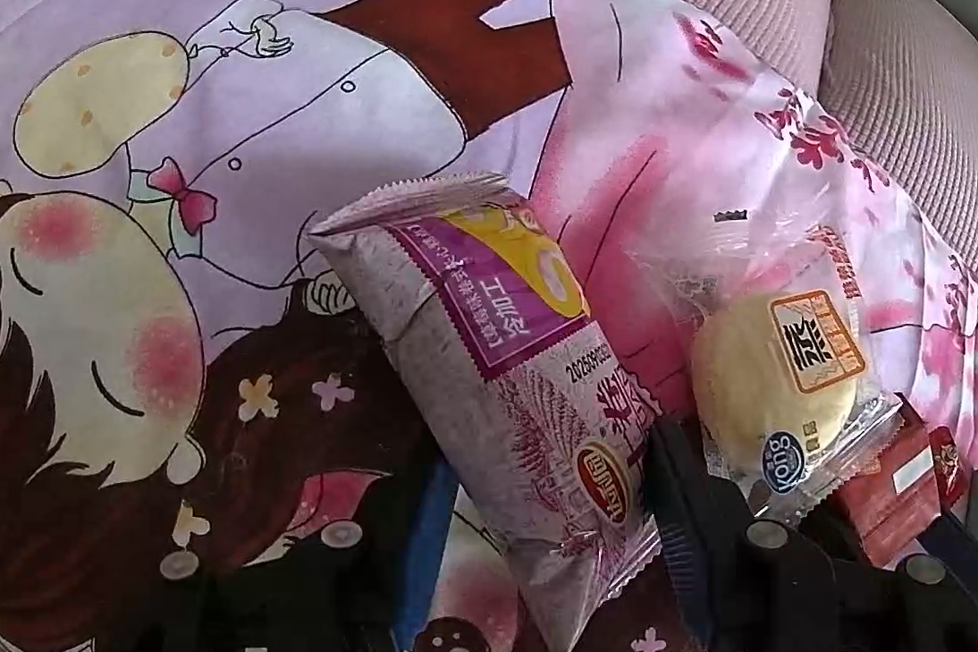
[request] Do you know how wide the small pink packet at (477, 309) is? (in cm) Use a full sentence.
[reply] Width-wise, the small pink packet at (477, 309) comes in at 4.0 cm.
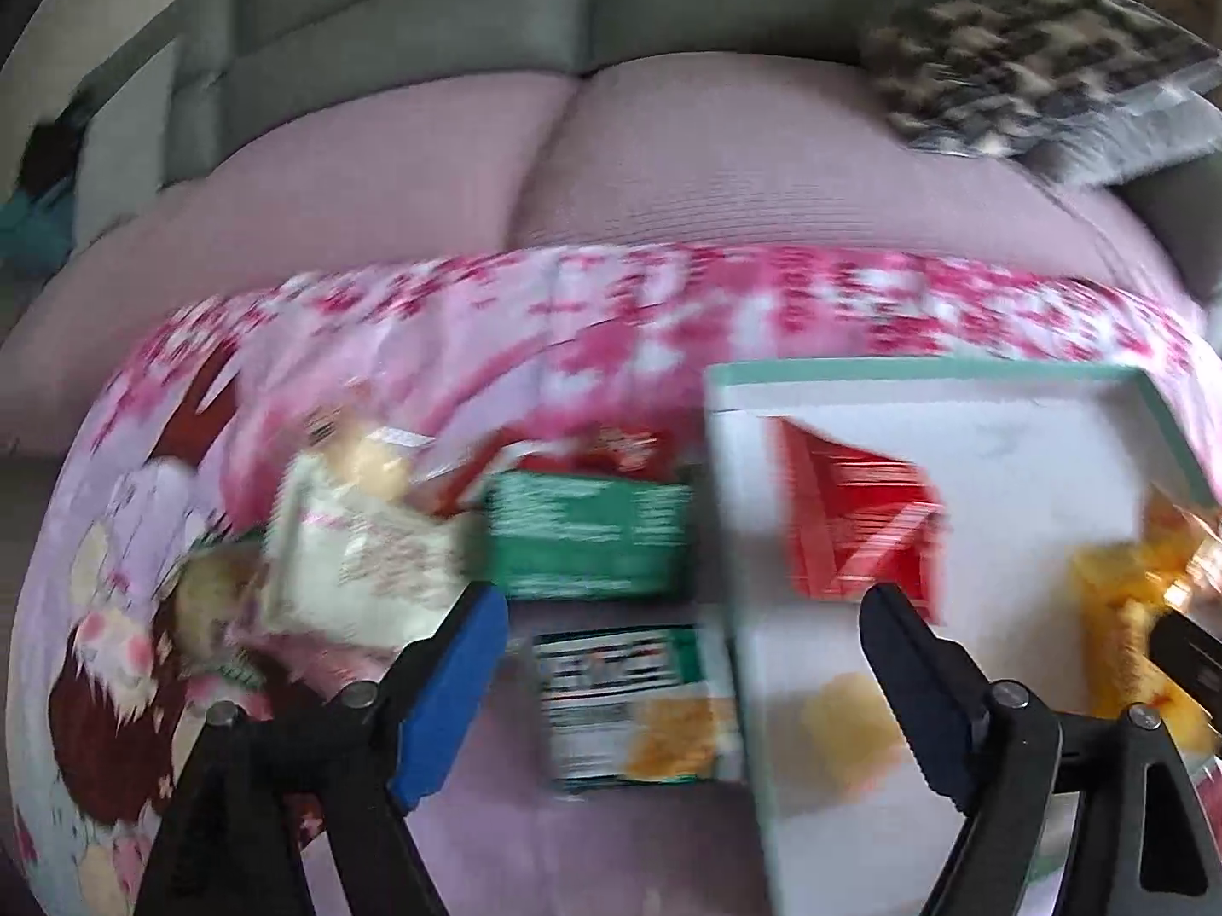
[request] Do you know how wide the green box at (561, 534) is? (in cm) Use a full sentence.
[reply] Width-wise, the green box at (561, 534) comes in at 4.1 cm.
